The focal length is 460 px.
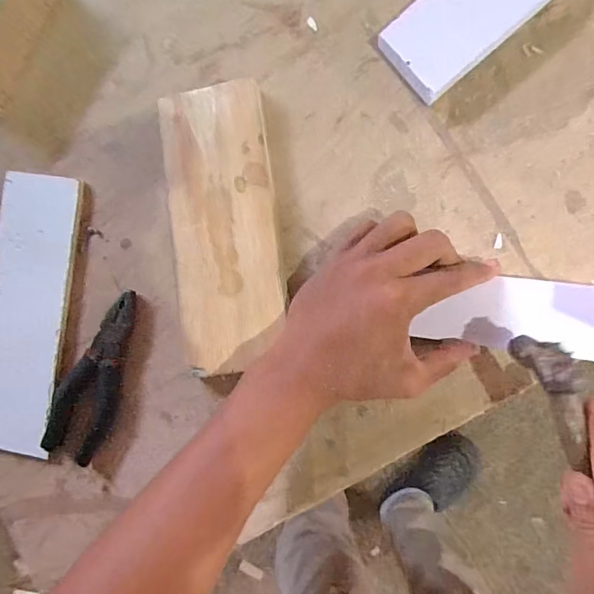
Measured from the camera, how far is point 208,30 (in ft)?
1.230

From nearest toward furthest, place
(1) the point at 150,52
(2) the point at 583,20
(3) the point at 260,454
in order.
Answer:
(3) the point at 260,454 → (2) the point at 583,20 → (1) the point at 150,52

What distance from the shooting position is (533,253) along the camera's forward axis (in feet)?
1.102

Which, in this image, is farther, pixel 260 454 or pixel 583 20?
pixel 583 20

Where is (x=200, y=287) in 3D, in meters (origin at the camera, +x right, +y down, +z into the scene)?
(-0.075, -0.008, 0.360)

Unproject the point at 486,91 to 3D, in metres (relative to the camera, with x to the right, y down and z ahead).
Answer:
(0.141, -0.153, 0.342)

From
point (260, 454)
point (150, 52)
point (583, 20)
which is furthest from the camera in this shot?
point (150, 52)

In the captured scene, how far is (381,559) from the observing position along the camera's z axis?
107.3 cm

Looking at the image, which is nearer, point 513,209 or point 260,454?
point 260,454

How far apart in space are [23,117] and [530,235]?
1.401 ft

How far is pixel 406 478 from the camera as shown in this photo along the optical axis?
1.077m

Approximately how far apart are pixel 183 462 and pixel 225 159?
0.221 m

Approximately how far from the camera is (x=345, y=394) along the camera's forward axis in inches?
11.66

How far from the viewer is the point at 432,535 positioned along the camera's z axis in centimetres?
87.3

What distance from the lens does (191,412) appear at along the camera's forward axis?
0.383 metres

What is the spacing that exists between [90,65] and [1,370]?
269 millimetres

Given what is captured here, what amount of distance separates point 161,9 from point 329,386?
13.25 inches

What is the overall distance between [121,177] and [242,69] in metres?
0.136

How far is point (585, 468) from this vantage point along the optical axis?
0.276m

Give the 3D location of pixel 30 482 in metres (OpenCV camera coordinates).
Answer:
(-0.240, 0.167, 0.412)

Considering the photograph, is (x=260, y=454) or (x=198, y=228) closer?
(x=260, y=454)

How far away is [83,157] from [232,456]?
284 mm

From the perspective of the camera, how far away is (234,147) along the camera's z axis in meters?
0.354
